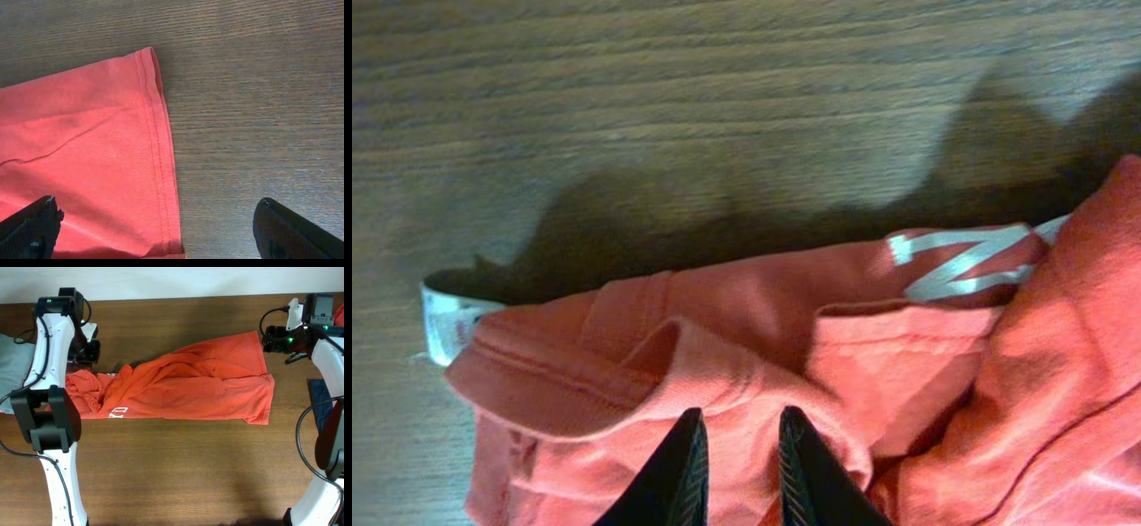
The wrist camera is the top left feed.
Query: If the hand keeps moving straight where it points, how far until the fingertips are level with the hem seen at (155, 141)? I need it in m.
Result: ~0.105 meters.
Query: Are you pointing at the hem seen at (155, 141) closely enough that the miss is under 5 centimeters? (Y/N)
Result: Y.
